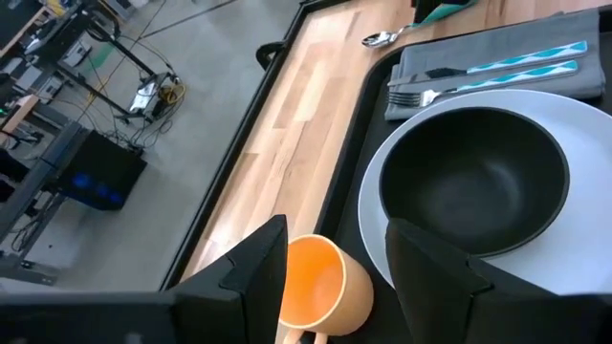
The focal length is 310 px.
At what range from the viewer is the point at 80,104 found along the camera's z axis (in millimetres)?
3552

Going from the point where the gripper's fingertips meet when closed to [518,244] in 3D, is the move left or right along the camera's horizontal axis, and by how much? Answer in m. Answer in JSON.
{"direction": "right", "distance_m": 0.150}

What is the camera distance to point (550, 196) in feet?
0.83

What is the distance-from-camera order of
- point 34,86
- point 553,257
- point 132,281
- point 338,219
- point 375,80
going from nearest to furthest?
point 553,257 → point 338,219 → point 375,80 → point 132,281 → point 34,86

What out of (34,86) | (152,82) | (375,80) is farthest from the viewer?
(152,82)

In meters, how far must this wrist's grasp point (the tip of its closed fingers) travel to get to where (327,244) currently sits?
0.21

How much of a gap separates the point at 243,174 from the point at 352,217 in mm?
244

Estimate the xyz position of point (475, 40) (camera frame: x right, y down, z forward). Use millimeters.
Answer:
(227, -183, 417)

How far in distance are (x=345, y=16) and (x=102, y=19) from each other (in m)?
3.24

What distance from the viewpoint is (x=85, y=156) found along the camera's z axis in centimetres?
256.5

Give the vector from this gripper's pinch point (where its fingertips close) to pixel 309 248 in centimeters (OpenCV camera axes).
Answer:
(-0.9, 5.9, 21.9)

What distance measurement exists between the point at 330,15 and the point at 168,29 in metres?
4.92

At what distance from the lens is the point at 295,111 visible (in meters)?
0.58

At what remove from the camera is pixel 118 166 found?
2788 mm

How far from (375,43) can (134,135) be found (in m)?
3.60

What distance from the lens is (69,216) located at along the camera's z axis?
3256 mm

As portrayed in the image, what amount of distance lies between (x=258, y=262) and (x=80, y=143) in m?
3.12

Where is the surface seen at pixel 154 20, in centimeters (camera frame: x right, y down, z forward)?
(-249.0, -249.4, 495.2)

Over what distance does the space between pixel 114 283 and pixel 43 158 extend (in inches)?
46.60

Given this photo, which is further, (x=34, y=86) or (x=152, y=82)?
(x=152, y=82)

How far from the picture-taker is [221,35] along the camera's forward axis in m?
3.64

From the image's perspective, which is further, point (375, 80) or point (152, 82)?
point (152, 82)

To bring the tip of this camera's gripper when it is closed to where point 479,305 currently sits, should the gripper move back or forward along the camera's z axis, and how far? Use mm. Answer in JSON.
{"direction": "back", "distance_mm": 53}

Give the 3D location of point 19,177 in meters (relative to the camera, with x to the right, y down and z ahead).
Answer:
(-2.506, 0.020, 2.656)

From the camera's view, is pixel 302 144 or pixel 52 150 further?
pixel 52 150

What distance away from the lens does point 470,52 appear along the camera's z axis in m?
0.42

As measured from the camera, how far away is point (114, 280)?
7.675ft
